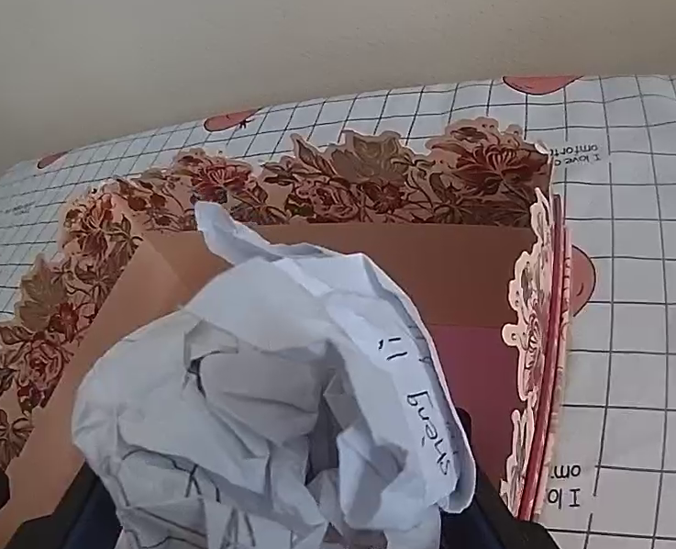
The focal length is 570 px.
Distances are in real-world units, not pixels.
distance from the point at <179, 509> to the point at <179, 383> is roughly 2.1cm
The distance from the camera to the point at <179, 509> comes out to 8.3cm.
The scene depth at the point at <636, 195> is 29.9cm.
